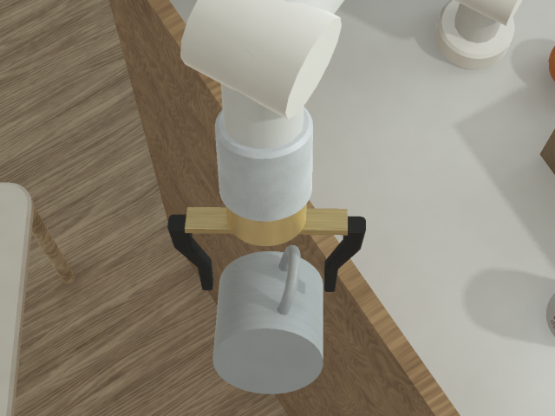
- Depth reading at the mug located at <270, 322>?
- Approximately 0.86 metres.
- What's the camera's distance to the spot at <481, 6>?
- Approximately 1.26 metres.
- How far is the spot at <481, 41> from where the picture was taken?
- Approximately 1.35 metres.
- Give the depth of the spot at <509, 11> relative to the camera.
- Approximately 1.24 metres.
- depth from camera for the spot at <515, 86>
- Approximately 1.37 metres.
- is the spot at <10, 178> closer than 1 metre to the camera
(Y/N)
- N.
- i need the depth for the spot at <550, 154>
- Approximately 1.31 metres.
